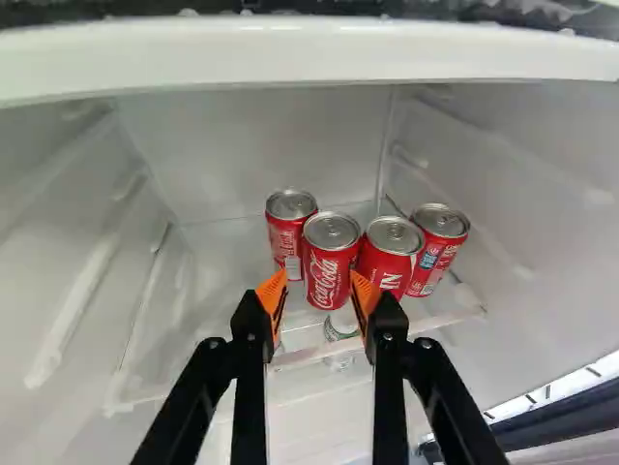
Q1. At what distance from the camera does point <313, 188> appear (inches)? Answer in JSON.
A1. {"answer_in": 16.3}

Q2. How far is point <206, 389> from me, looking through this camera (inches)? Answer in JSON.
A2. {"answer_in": 4.2}

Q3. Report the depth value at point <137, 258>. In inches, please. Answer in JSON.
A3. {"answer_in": 10.9}

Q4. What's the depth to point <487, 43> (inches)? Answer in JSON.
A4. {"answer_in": 3.3}

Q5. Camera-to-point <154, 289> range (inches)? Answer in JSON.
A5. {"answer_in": 11.7}

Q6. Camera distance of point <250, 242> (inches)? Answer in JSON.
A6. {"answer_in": 17.3}

